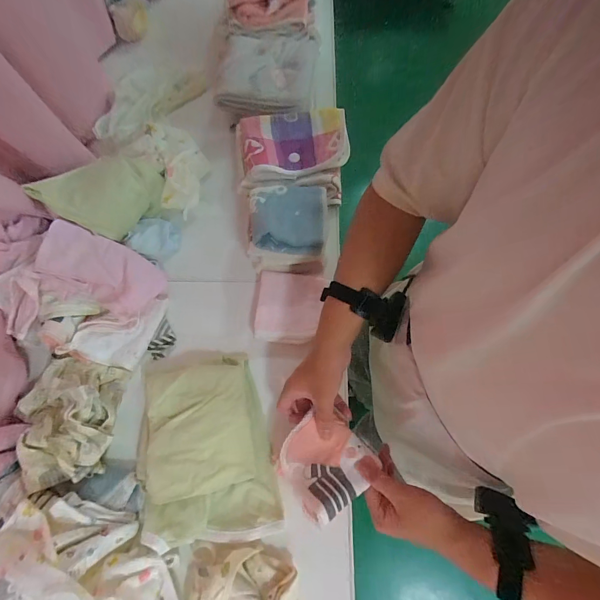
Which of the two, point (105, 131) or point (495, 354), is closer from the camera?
point (495, 354)

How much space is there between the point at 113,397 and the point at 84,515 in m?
0.163

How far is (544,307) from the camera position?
21.3 cm

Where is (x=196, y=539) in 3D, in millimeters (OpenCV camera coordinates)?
(-145, 334, 456)

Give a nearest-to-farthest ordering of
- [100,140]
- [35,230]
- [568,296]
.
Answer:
1. [568,296]
2. [35,230]
3. [100,140]

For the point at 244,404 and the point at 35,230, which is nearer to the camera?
the point at 244,404

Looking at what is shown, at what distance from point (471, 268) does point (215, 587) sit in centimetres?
48.8

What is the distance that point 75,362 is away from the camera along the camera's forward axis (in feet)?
1.777

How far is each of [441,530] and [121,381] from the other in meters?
0.506

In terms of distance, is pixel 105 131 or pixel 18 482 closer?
pixel 18 482

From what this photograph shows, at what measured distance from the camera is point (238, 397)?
0.512 m

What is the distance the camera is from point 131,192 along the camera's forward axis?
58.0 cm

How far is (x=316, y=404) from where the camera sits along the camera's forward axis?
445 mm

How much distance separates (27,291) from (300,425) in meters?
0.467

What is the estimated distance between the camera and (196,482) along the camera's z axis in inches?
18.27

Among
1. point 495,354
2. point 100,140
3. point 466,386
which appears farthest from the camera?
point 100,140

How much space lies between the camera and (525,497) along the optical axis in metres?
0.293

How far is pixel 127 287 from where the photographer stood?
0.556 metres

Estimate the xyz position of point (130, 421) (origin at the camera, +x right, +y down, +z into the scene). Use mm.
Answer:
(-276, 197, 532)

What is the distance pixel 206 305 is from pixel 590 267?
533 mm

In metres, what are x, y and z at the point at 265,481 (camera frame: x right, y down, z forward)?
(-0.052, 0.273, 0.492)

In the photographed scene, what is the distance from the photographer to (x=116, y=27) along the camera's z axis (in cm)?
85.6

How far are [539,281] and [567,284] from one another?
0.055 ft
